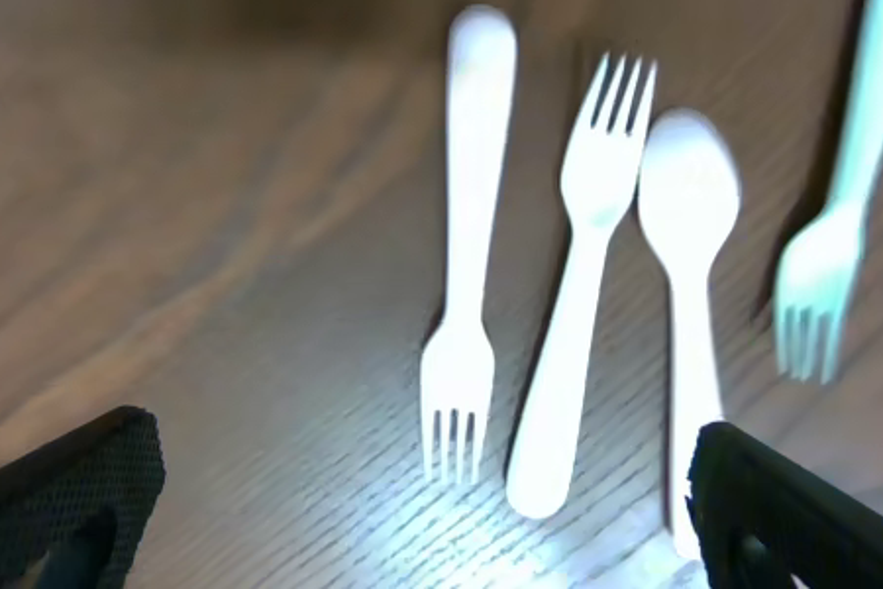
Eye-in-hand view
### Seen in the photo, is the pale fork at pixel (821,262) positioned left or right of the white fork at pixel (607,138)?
right

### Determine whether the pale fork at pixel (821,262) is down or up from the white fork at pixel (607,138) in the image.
down

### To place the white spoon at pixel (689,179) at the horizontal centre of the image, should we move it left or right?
left

